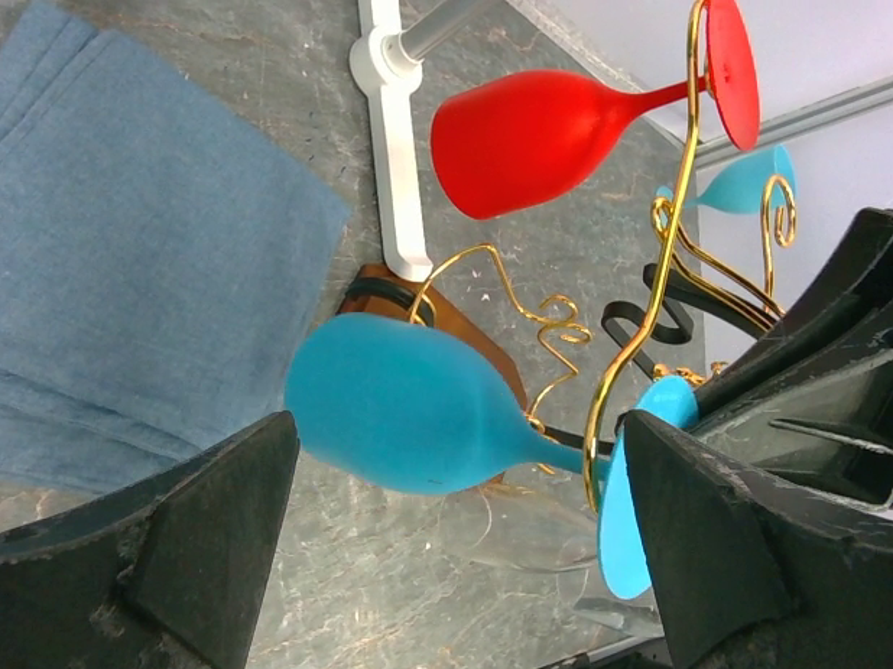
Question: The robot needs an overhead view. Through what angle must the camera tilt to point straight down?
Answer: 43°

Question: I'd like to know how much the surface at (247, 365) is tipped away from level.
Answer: 8°

